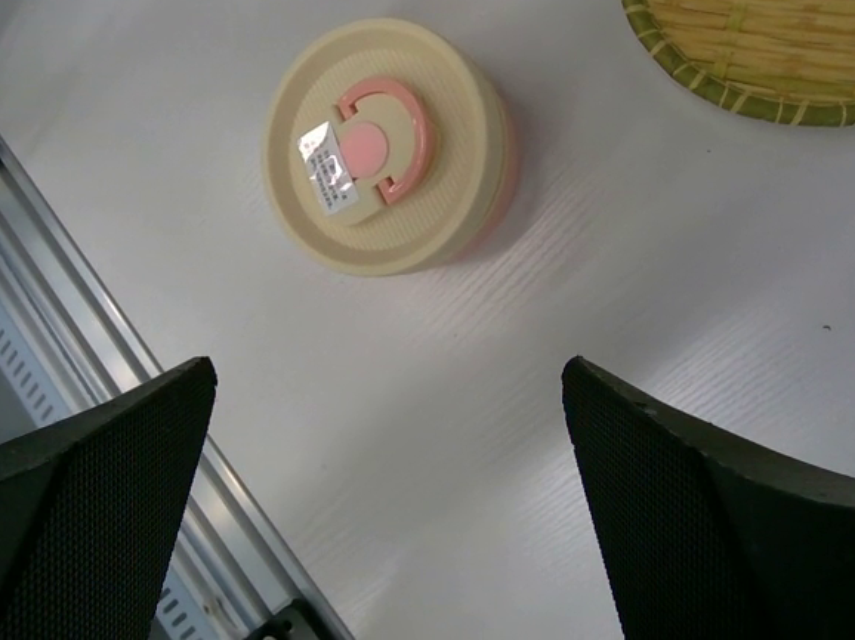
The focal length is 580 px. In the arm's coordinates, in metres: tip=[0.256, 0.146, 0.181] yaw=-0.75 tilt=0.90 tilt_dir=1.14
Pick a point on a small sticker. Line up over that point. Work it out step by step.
Small sticker: at (335, 188)
Going straight down, the gripper lands at: (505, 317)
Offset right in the picture ≈ -0.067 m
Offset up in the picture ≈ 0.063 m
Picture right, in the arm's axes = (cos(yaw), sin(yaw)) = (cos(-0.75), sin(-0.75)) = (0.732, -0.682)
Picture up, in the arm's axes = (-sin(yaw), cos(yaw)) = (0.682, 0.732)
Move = offset right × picture right + offset up × picture up = -0.067 × (0.732, -0.682) + 0.063 × (0.682, 0.732) = (-0.006, 0.092) m
New position = tip + move = (0.256, 0.146) + (-0.006, 0.092) = (0.250, 0.238) m
Length of the move = √((-0.006)² + 0.092²) = 0.092 m
Already lined up (within 0.02 m)? 0.092 ≥ 0.02, so no
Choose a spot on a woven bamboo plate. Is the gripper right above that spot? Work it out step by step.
Woven bamboo plate: at (756, 18)
Going straight down, the gripper lands at: (505, 317)
Offset right in the picture ≈ 0.110 m
Offset up in the picture ≈ 0.135 m
Picture right, in the arm's axes = (cos(yaw), sin(yaw)) = (cos(-0.75), sin(-0.75)) = (0.732, -0.682)
Picture up, in the arm's axes = (-sin(yaw), cos(yaw)) = (0.682, 0.732)
Move = offset right × picture right + offset up × picture up = 0.110 × (0.732, -0.682) + 0.135 × (0.682, 0.732) = (0.173, 0.024) m
New position = tip + move = (0.256, 0.146) + (0.173, 0.024) = (0.429, 0.170) m
Length of the move = √(0.173² + 0.024²) = 0.175 m
Lined up (within 0.02 m)? 0.175 ≥ 0.02, so no
